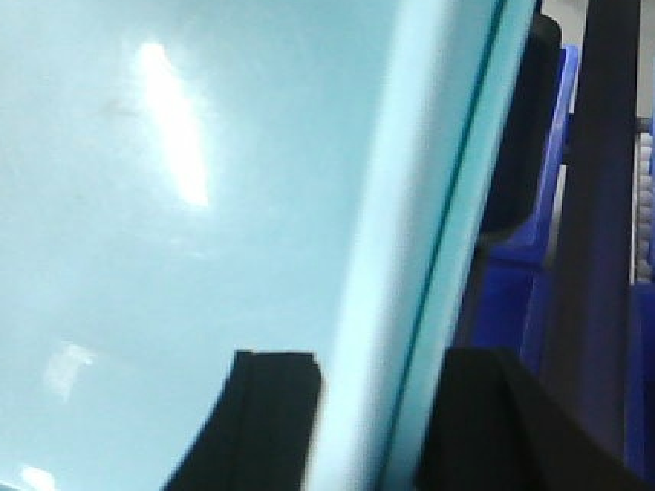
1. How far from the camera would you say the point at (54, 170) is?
20.9 centimetres.
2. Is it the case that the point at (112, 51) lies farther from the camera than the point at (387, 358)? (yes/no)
Yes.
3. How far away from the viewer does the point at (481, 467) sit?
8.6 centimetres.
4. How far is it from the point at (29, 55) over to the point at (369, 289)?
15.0 centimetres.
